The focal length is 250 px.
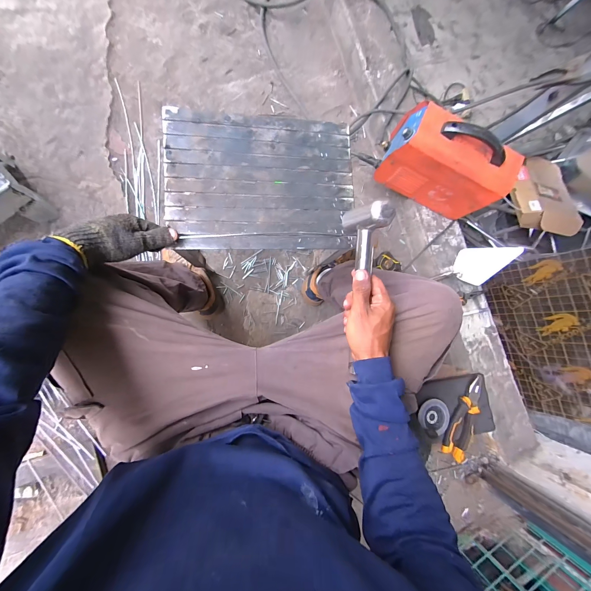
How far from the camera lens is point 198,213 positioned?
44.2 cm

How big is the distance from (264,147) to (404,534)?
602 millimetres

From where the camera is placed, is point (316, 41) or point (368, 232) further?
point (316, 41)

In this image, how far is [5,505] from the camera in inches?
7.62

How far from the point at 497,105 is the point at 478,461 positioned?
1787 millimetres

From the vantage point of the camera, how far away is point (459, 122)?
623 millimetres

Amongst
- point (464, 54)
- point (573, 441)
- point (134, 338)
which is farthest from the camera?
point (464, 54)

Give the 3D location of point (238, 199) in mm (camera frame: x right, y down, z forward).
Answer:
(-103, -173, 454)

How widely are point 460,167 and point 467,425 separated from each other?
2.143 ft

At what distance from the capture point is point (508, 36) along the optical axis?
4.767 feet

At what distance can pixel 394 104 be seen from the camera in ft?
2.75

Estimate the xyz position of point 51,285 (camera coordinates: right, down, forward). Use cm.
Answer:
(-26.5, -1.1, 27.2)

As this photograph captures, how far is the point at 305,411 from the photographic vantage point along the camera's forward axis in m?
0.39

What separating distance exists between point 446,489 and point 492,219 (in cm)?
125.9

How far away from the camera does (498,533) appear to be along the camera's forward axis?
881 mm

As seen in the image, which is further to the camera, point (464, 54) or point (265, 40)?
point (464, 54)

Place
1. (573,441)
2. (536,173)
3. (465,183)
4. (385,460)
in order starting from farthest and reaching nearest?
(536,173), (573,441), (465,183), (385,460)

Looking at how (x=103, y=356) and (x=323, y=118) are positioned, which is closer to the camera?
(x=103, y=356)

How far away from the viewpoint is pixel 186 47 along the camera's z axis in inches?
33.78

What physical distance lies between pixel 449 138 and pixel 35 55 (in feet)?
4.13

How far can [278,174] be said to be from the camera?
1.531 ft

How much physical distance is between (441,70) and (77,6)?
1.65m

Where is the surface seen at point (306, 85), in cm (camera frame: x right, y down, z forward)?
(3.8, -76.0, 90.6)
